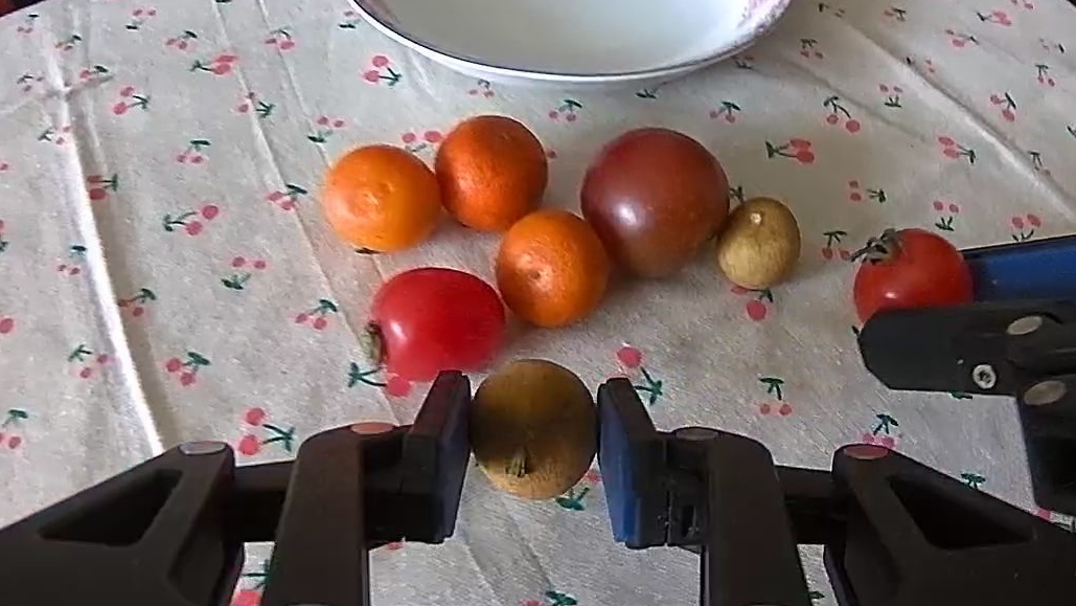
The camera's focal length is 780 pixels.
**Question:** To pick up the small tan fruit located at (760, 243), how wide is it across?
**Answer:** ~2.4 cm

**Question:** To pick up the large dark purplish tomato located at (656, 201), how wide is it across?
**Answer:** ~4.0 cm

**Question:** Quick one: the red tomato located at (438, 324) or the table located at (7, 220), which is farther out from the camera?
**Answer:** the table

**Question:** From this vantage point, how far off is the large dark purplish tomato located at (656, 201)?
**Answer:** ~20.9 cm

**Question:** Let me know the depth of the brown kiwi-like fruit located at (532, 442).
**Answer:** ~14.1 cm

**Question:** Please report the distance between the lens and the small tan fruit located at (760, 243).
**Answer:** ~21.4 cm

